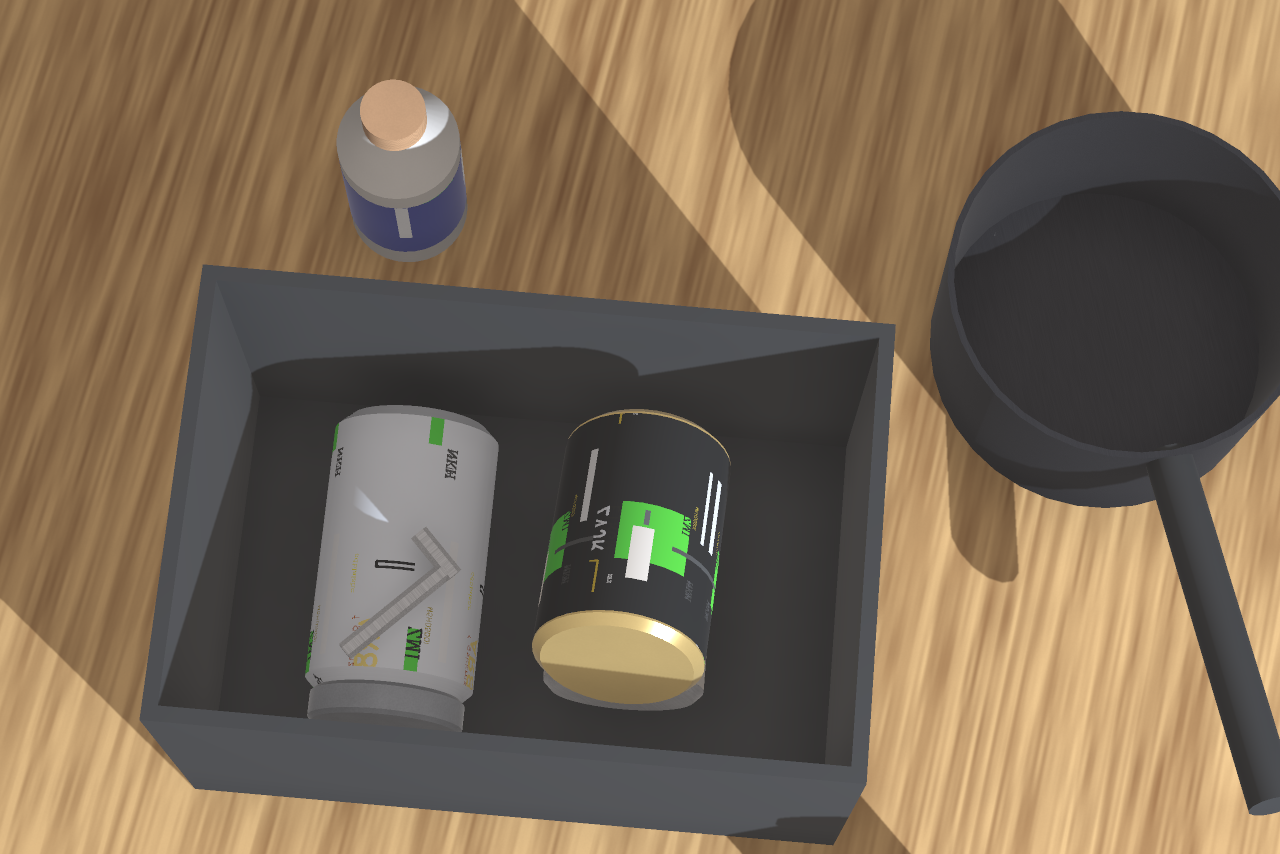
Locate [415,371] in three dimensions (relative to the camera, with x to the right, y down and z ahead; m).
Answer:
(-0.105, -0.026, 1.324)

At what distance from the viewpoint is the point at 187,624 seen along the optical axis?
1.228 m

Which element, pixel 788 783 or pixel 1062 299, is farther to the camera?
pixel 1062 299

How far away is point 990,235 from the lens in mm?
1413

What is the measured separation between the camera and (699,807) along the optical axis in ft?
4.126

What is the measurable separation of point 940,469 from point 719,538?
18.8cm

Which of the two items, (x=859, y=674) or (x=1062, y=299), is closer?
(x=859, y=674)

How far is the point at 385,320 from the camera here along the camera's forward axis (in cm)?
125.7

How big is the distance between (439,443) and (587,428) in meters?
0.091

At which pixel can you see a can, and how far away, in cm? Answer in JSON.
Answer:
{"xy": [633, 557], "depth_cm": 119.2}

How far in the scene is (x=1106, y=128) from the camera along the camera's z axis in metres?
1.345

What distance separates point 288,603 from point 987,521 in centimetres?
33.8

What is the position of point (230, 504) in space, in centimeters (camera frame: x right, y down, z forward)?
(-19.0, 3.6, 132.0)

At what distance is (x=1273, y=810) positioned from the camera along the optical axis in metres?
1.227

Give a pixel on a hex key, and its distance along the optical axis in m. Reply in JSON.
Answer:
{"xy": [406, 597], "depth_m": 1.272}

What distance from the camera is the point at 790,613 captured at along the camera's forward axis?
53.42 inches

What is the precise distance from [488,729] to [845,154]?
1.121 ft

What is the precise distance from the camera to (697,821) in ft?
4.250
